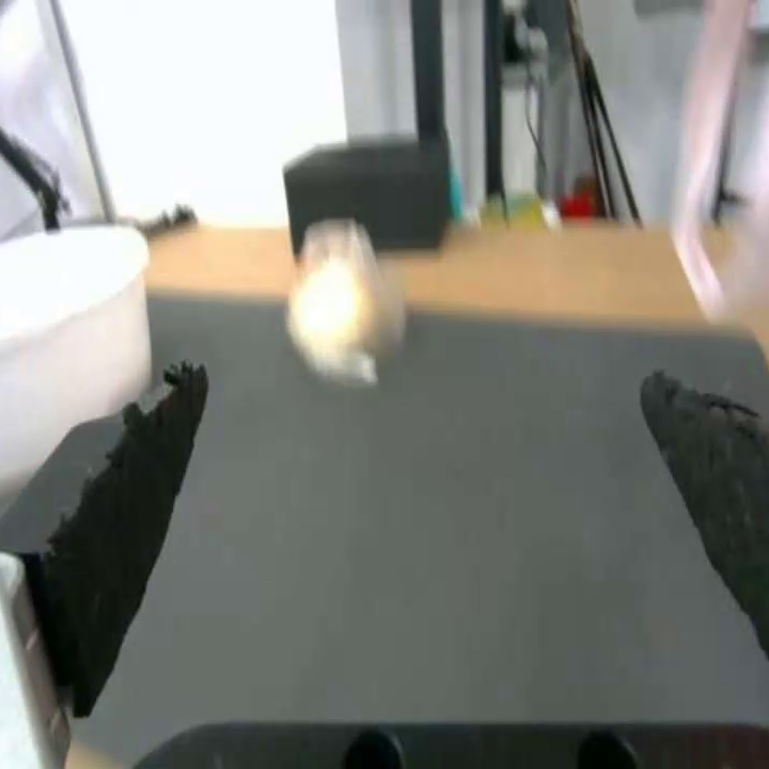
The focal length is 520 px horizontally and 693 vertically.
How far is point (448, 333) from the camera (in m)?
0.492
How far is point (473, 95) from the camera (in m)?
1.368
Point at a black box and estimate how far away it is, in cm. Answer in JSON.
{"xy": [387, 185], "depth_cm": 64.0}
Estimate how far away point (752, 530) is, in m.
0.088
